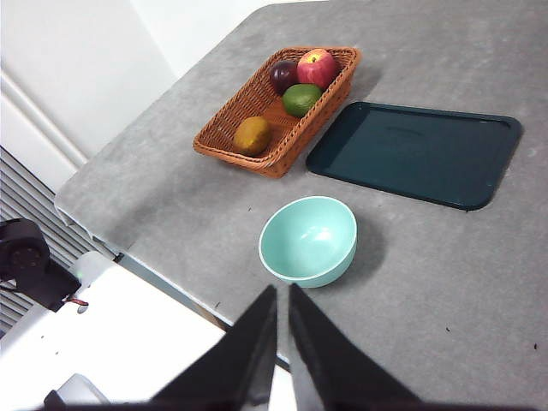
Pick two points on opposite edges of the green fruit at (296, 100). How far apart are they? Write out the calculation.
Real span ≈ 6.2 cm
Endpoints: (287, 112), (312, 84)
Span in pixels = √((312 - 287)² + (112 - 84)²) = 38 px
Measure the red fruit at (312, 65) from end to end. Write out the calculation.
Real span ≈ 6.8 cm
Endpoints: (299, 61), (337, 73)
Span in pixels = √((337 - 299)² + (73 - 61)²) = 40 px
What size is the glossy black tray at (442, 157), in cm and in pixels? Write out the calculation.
Real span ≈ 26.9 cm
Endpoints: (329, 127), (504, 167)
Span in pixels = √((504 - 329)² + (167 - 127)²) = 180 px
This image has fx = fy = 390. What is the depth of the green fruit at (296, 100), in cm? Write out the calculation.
Distance from the camera = focal length · real span / span in pixels = 390 · 6.2 / 38 = 63.6 cm
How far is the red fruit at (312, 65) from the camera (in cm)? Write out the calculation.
Distance from the camera = focal length · real span / span in pixels = 390 · 6.8 / 40 = 66.3 cm
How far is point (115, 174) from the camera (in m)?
0.801
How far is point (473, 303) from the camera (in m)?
0.392
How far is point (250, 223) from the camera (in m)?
0.576
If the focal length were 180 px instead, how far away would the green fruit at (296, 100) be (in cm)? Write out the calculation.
Distance from the camera = focal length · real span / span in pixels = 180 · 6.2 / 38 = 29.4 cm
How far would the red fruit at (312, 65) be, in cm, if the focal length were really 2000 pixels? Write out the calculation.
Distance from the camera = focal length · real span / span in pixels = 2000 · 6.8 / 40 = 340.0 cm
